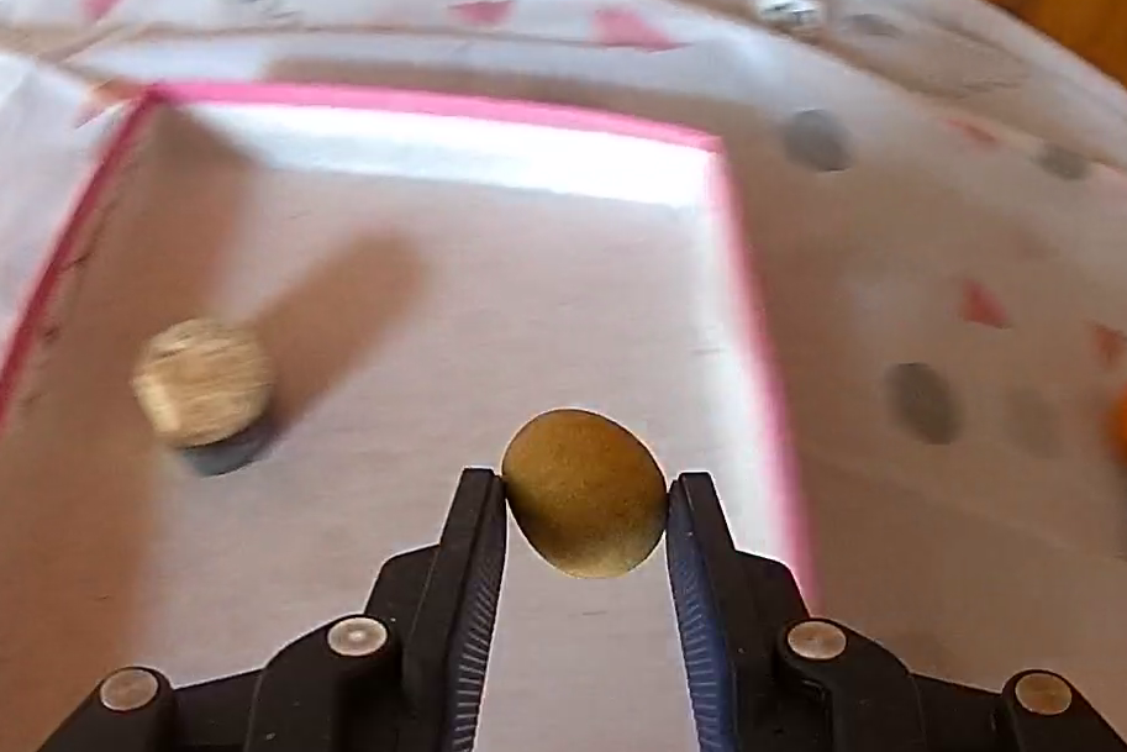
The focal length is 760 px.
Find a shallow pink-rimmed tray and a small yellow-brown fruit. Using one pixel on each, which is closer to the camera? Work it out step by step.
Shallow pink-rimmed tray: pixel (447, 272), depth ≈ 21.6 cm
Small yellow-brown fruit: pixel (584, 489), depth ≈ 10.8 cm
Comparison: 10.8 < 21.6
Closer: small yellow-brown fruit
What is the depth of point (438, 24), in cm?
28.6
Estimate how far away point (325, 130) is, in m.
0.22
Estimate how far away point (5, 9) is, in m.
0.26
